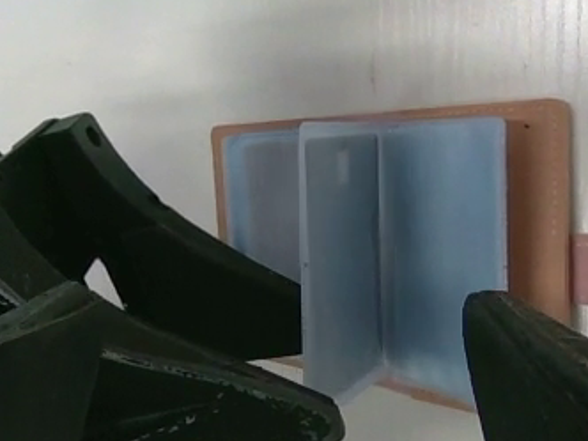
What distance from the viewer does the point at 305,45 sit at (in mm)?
275

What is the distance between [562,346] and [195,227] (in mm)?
163

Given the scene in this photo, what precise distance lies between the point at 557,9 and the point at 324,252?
0.105 m

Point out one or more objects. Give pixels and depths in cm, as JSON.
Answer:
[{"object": "card holder", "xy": [440, 236], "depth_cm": 23.6}]

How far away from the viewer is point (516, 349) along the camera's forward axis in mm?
117

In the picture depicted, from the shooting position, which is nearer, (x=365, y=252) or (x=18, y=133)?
(x=365, y=252)

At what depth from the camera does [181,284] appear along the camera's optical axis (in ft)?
0.798

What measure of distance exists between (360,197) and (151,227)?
73 millimetres

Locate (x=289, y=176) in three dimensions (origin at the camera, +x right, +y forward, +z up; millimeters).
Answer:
(-2, 276, 18)

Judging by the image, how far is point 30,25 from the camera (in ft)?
1.384

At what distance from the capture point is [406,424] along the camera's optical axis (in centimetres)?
26.6

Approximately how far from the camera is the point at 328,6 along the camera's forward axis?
0.865 feet

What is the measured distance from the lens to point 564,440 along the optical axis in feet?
0.318

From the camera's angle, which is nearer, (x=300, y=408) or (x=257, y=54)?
(x=300, y=408)

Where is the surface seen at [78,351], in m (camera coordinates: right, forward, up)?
(-0.041, 0.133, -0.025)

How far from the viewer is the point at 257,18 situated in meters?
0.290

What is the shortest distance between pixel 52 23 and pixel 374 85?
0.238 metres

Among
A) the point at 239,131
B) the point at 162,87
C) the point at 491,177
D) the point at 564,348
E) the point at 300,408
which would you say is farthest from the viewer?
the point at 162,87
